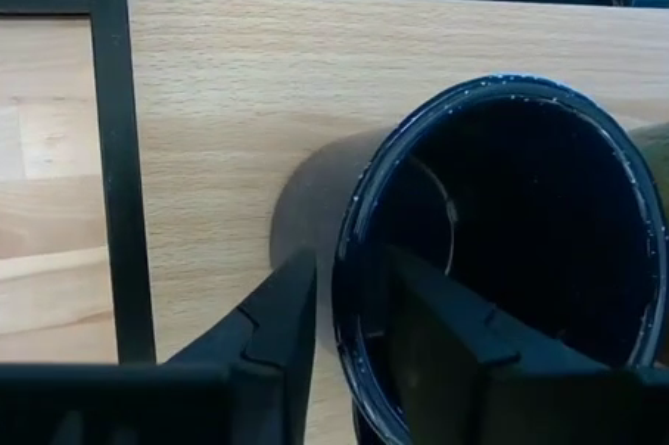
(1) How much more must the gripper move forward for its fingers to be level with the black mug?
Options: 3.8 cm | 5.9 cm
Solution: 5.9 cm
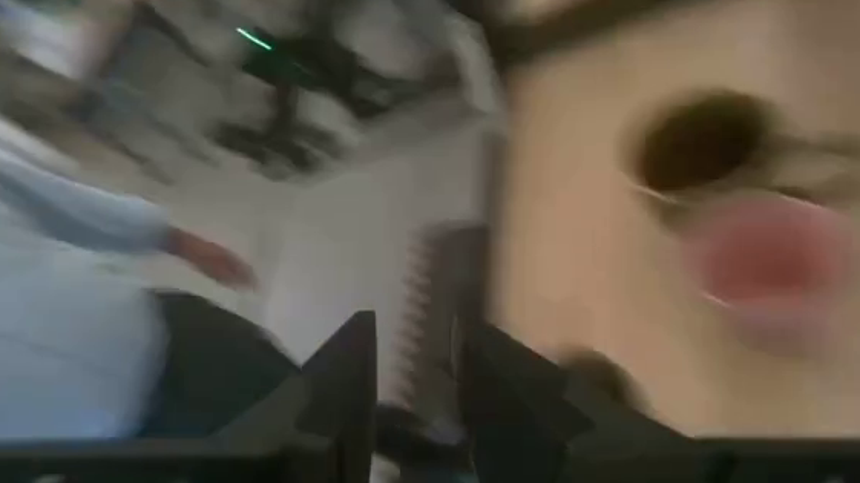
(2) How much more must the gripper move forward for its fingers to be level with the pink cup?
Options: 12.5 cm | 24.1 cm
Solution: 24.1 cm
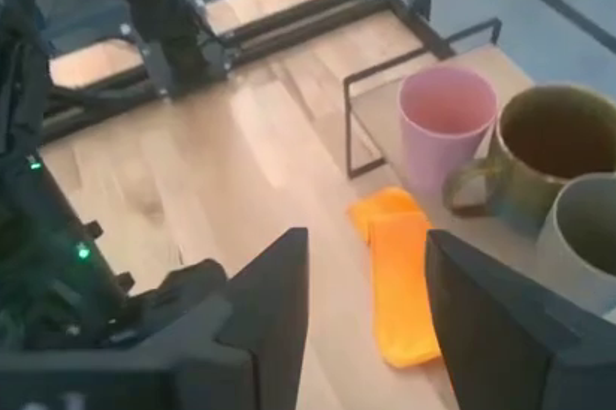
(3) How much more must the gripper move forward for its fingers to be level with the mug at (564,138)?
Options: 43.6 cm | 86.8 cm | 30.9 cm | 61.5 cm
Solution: 30.9 cm
